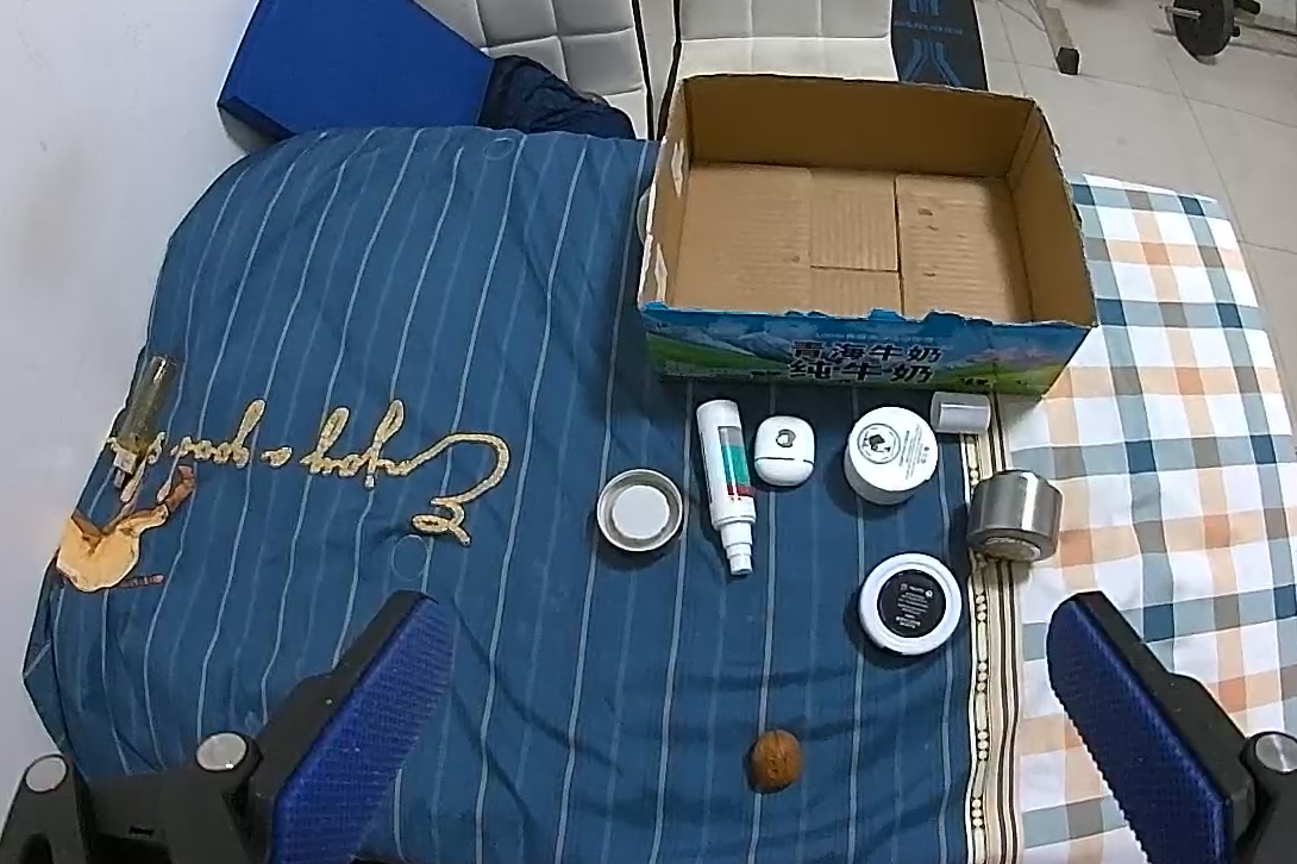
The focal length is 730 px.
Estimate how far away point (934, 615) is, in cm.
47.4
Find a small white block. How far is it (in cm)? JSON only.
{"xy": [960, 411], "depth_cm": 54.4}
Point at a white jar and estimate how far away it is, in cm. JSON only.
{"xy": [889, 452], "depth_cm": 51.8}
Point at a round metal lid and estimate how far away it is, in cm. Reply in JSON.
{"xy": [638, 511], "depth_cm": 52.1}
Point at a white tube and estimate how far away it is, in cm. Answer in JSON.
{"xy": [726, 482], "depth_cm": 51.7}
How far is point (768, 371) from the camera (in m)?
0.56
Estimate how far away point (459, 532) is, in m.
0.52
